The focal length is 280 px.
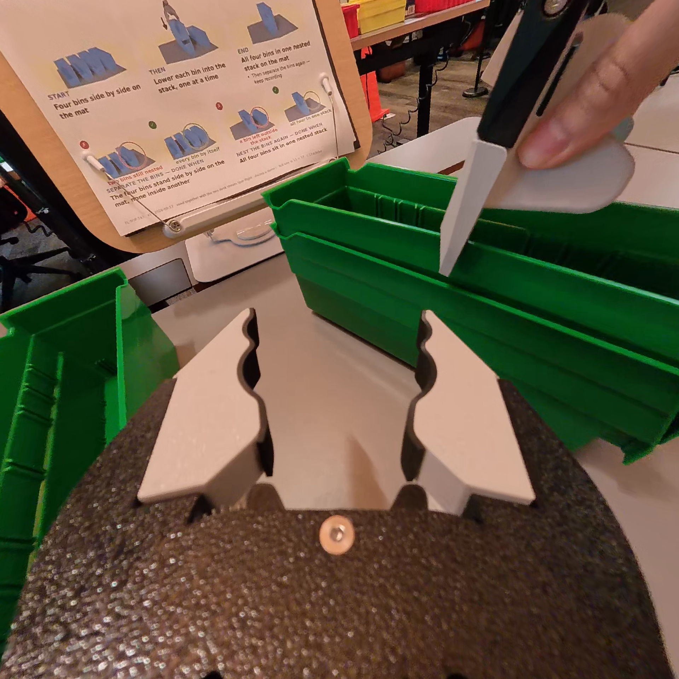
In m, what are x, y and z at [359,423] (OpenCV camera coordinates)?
(0.017, 0.072, 0.244)

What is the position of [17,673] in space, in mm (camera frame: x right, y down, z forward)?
(-45, 46, 40)

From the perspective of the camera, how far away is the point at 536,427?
75 mm

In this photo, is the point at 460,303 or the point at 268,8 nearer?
the point at 460,303

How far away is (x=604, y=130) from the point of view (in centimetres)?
10.1

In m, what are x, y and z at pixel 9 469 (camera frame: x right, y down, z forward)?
(-0.211, 0.083, 0.182)

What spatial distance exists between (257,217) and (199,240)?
0.106 metres

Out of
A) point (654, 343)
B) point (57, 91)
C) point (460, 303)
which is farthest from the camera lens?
point (57, 91)

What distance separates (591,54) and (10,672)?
0.205 m

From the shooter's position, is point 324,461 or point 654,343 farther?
point 324,461

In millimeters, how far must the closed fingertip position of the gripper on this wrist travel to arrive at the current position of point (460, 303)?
77

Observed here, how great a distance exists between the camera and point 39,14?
0.236 m

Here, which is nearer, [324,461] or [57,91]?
[324,461]

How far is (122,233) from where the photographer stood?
0.288m

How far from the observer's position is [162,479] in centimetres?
6.2

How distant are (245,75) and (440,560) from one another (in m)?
0.414

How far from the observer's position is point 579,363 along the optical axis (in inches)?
5.65

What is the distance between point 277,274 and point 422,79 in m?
2.344

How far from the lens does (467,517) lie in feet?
0.209

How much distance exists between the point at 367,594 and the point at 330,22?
1.538ft

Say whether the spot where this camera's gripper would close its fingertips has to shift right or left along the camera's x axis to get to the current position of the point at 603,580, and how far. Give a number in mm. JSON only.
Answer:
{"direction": "right", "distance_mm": 45}

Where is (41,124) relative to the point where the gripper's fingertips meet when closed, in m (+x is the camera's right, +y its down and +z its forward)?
(-0.266, -0.177, 0.102)

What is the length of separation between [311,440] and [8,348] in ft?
0.855

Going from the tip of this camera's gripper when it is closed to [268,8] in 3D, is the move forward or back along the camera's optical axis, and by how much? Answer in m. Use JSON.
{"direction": "forward", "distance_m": 0.135}

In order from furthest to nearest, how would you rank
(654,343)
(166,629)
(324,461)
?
(324,461) > (654,343) > (166,629)

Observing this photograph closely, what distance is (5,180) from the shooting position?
1.038 meters

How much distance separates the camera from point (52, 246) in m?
2.280
